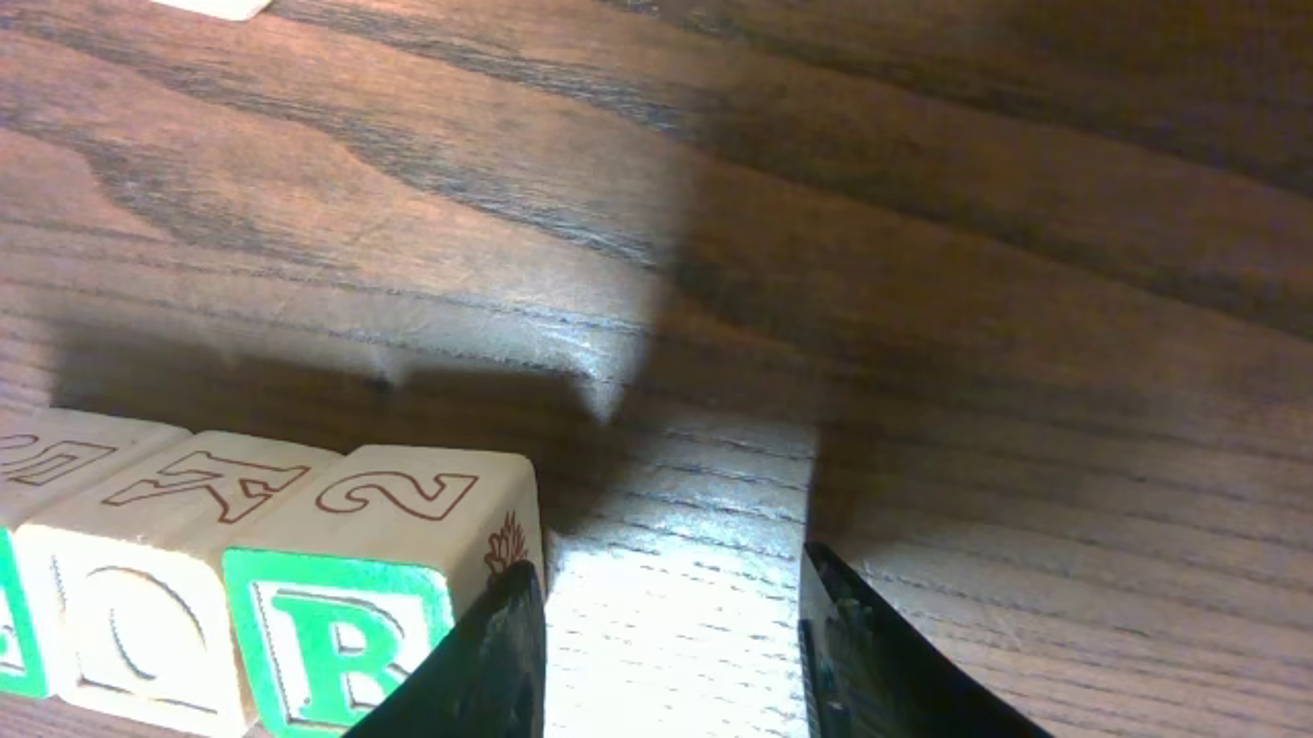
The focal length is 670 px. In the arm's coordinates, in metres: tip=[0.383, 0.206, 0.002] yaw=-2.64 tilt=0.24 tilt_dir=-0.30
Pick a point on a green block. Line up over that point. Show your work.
Green block: pixel (339, 618)
Where the gripper would land: (660, 570)
Offset right in the picture ~ -0.035 m
Offset up in the picture ~ 0.008 m (as if seen from straight overhead; perspective puts the point's pixel below the landing spot)
Picture right, in the arm's axes = (cos(yaw), sin(yaw)) = (cos(-2.64), sin(-2.64)) = (-0.877, -0.481)
Picture up, in the arm's axes = (-sin(yaw), cos(yaw)) = (0.481, -0.877)
Move = offset right * picture right + offset up * picture up = -0.035 * (-0.877, -0.481) + 0.008 * (0.481, -0.877) = (0.035, 0.010) m
Target = tip + move = (0.383, 0.206) + (0.035, 0.010) = (0.418, 0.216) m
Length of the move = sqrt(0.035**2 + 0.010**2) = 0.036 m
Already lined up (within 0.02 m)? 0.036 >= 0.02, so no
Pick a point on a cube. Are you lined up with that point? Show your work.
Cube: pixel (357, 570)
Where the gripper would land: (660, 570)
Offset right in the picture ~ -0.031 m
Offset up in the picture ~ 0.015 m
Picture right, in the arm's axes = (cos(yaw), sin(yaw)) = (cos(-2.64), sin(-2.64)) = (-0.877, -0.481)
Picture up, in the arm's axes = (-sin(yaw), cos(yaw)) = (0.481, -0.877)
Move = offset right * picture right + offset up * picture up = -0.031 * (-0.877, -0.481) + 0.015 * (0.481, -0.877) = (0.034, 0.002) m
Target = tip + move = (0.383, 0.206) + (0.034, 0.002) = (0.417, 0.208) m
Length of the move = sqrt(0.034**2 + 0.002**2) = 0.034 m
Lined up (within 0.02 m)? 0.034 >= 0.02, so no
